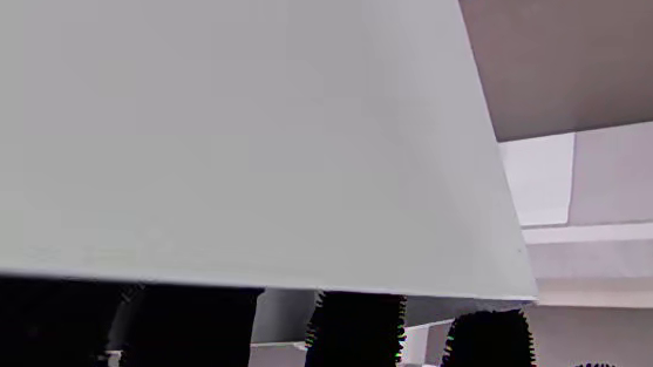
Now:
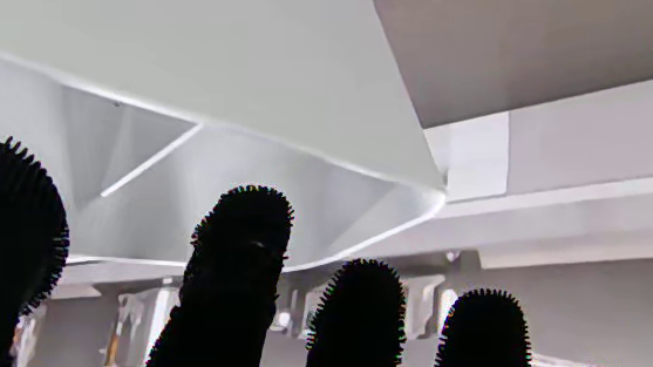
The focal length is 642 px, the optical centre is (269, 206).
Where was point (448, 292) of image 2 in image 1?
hidden
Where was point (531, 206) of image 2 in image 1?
[595, 240]
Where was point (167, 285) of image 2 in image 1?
hidden
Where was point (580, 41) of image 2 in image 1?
out of view
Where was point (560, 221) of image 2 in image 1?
[629, 259]
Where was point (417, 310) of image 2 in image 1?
hidden
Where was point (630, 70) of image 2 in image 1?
out of view
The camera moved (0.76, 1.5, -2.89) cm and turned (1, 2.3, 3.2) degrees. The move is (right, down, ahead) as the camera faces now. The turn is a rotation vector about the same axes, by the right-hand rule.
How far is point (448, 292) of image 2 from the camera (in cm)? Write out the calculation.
In image 1: hidden, so can't triangulate
Estimated depth ≈ 40.4 cm
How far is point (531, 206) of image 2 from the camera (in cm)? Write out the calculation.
In image 1: (595, 240)
Lens distortion: small
Without the rotation = (595, 240) rotated by (-1, -2.3, -3.2) degrees = (565, 233)
Parallax in x = 565 − 531 = 34 px
Pixels from centre = 565 − 269 = 296 px
Depth = (focal length × move right − pixels from centre × move ahead) / parallax = (642 × 0.76 − 296 × (-2.89)) / 34 = (487.92 − (-855.44)) / 34 = 1343.36 / 34 = 39.5 cm
